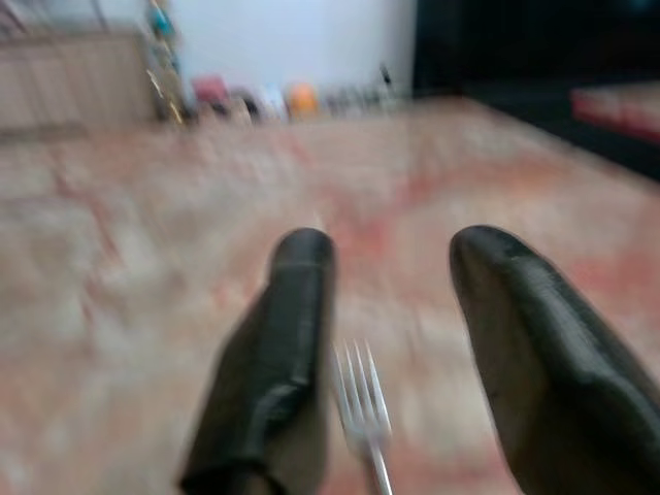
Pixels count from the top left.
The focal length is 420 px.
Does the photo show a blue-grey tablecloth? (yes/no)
No.
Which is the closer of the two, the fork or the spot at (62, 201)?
fork
